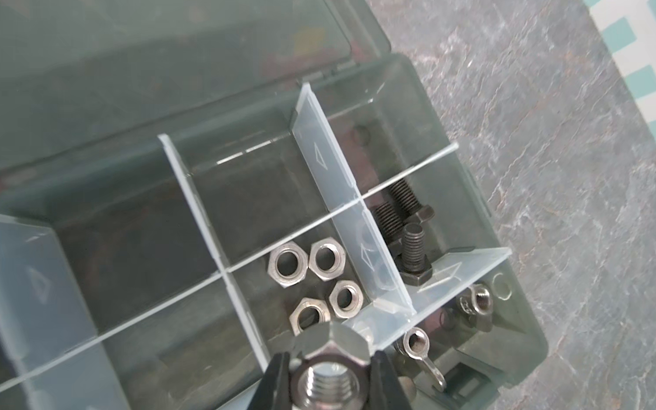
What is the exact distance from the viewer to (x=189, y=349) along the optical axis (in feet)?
0.55

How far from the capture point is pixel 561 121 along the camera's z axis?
11.19 inches

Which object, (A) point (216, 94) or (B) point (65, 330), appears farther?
(A) point (216, 94)

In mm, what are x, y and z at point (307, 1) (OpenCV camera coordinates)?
(-16, -149, 227)

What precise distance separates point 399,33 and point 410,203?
0.14 m

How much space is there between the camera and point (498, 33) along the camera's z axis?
0.919 ft

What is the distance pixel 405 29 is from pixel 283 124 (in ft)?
0.47

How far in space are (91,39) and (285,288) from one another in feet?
0.62

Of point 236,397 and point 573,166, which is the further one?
point 573,166

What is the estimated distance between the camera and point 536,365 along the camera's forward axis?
6.72 inches

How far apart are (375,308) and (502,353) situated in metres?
0.09

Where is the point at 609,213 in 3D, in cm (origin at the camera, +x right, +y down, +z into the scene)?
(27.0, 0.7, 28.1)

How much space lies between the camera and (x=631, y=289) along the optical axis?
0.27m

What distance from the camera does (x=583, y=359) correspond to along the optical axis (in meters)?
0.24

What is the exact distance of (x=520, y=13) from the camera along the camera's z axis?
0.963 feet

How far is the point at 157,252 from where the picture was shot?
0.17m

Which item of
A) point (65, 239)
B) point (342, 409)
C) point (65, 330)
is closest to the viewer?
point (342, 409)

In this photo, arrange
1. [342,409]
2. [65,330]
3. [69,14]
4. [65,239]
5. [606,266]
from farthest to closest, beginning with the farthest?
[606,266]
[69,14]
[65,239]
[65,330]
[342,409]

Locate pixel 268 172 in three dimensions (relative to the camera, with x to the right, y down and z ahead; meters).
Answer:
(-0.040, -0.020, 0.195)

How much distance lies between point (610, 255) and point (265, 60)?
0.35m

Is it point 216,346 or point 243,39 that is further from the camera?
point 243,39

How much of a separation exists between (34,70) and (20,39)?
19mm

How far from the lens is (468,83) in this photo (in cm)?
26.0
